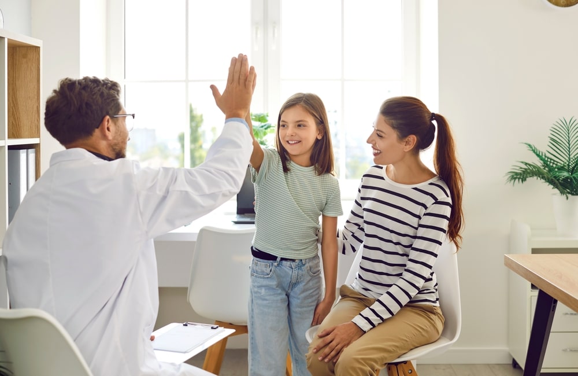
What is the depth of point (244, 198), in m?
2.721
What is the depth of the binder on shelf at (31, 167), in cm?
209.0
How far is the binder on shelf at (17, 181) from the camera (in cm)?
202.0
